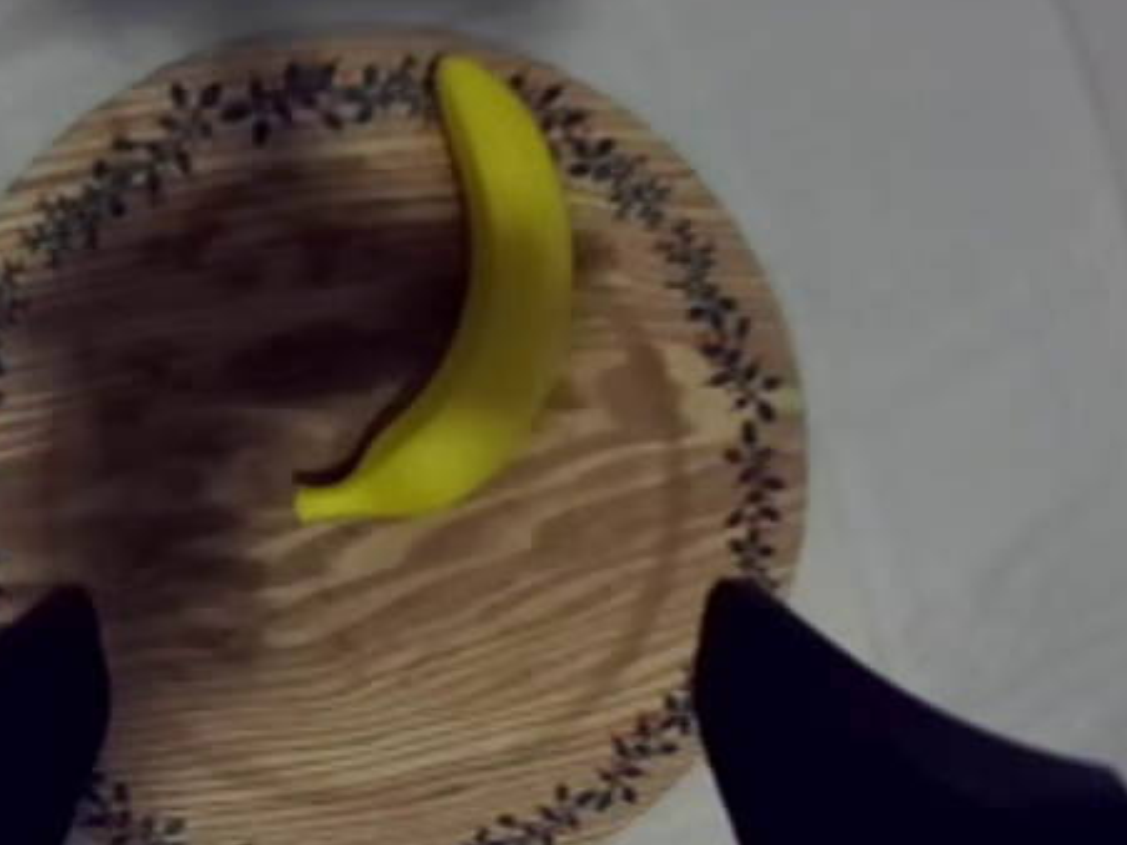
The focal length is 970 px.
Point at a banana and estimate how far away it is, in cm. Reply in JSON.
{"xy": [455, 437], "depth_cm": 28.5}
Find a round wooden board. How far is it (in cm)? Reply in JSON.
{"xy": [385, 674], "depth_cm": 32.0}
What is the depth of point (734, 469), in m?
0.33
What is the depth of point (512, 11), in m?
0.30
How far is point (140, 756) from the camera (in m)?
0.30
